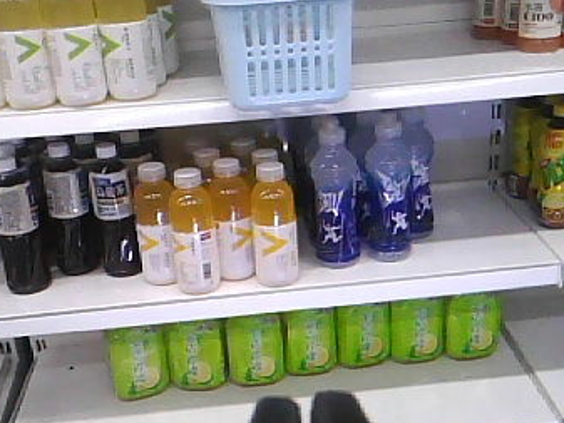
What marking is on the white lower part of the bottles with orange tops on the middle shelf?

A yellow V-like tick shape

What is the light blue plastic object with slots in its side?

A plastic basket

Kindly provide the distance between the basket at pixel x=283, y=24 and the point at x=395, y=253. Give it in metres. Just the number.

0.45

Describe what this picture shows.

White store shelves hold rows of bottled drinks in several colours, with a light blue basket on the upper shelf and green packs on the bottom one.

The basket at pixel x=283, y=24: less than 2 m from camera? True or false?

true

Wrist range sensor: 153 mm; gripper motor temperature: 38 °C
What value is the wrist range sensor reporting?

153 mm

